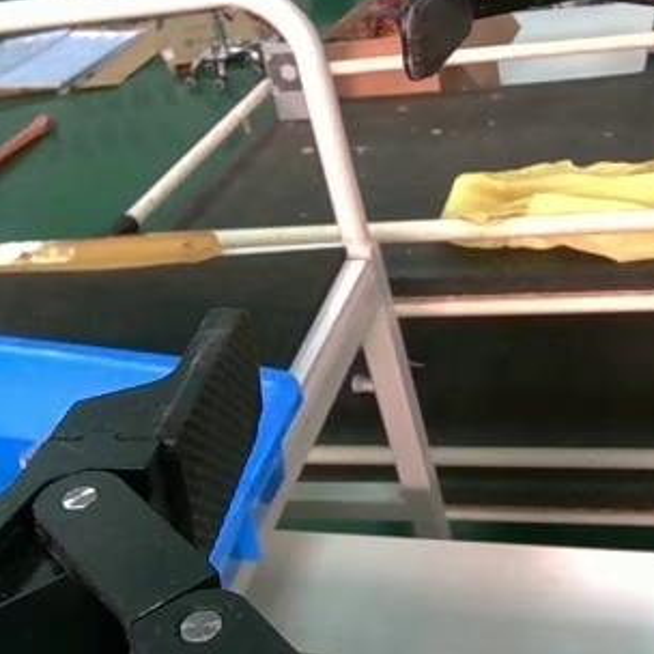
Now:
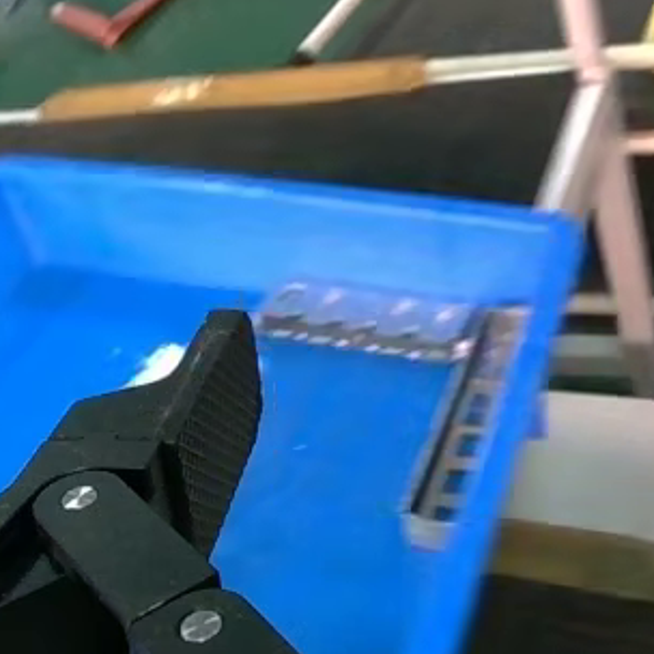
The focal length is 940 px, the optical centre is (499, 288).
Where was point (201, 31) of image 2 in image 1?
[53, 184]
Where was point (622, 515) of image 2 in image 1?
[376, 643]
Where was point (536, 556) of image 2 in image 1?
out of view
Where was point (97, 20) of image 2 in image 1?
out of view
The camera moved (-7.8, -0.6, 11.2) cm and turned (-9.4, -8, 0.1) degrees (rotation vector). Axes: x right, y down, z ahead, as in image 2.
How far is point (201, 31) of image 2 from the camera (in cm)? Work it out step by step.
Same point in image 1: (53, 184)
Lens distortion: small
Without the rotation = (53, 184) rotated by (9.4, 8, -0.1) degrees = (194, 34)
Parallax in x = 194 - 201 = -7 px, too small to triangulate
Depth ≈ 398.9 cm
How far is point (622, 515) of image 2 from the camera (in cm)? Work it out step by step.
Same point in image 1: (376, 643)
Lens distortion: small
Without the rotation = (376, 643) rotated by (9.4, 8, -0.1) degrees = (511, 473)
Parallax in x = 511 - 622 = -111 px
Pixels from centre = 511 - 499 = 12 px
Depth = (focal length * move right - pixels from centre * move ahead) / parallax = (940 * (-7.8) - 12 * 11.2) / (-111) = (-7332 - 134.4) / (-111) = -7466.4 / (-111) = 67.3 cm
